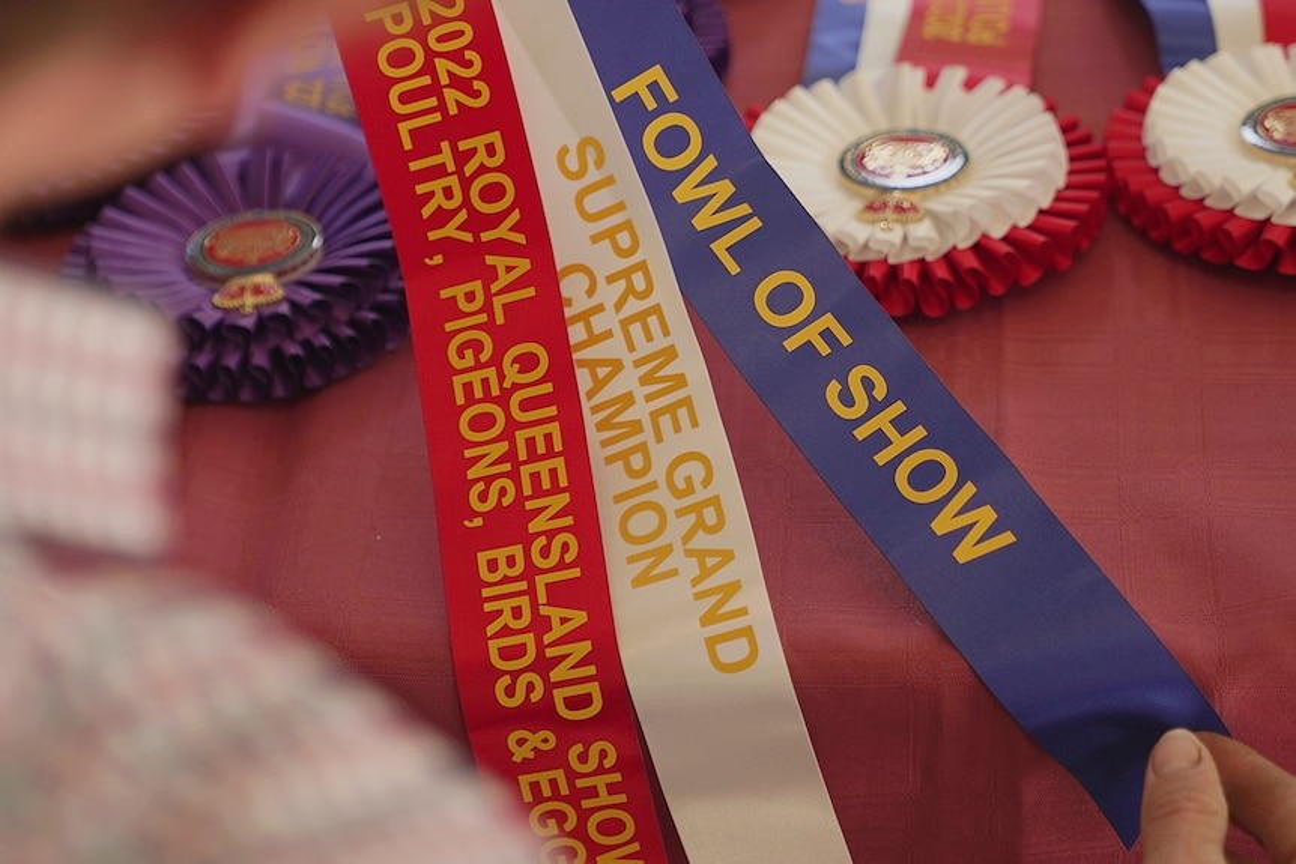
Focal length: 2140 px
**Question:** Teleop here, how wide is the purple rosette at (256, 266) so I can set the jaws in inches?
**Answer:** 4.6

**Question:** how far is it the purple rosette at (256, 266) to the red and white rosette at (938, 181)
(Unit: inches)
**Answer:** 9.6

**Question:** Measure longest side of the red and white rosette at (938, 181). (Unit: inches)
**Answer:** 5.0

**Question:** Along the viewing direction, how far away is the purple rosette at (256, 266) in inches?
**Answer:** 30.0

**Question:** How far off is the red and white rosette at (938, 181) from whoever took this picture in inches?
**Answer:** 30.0

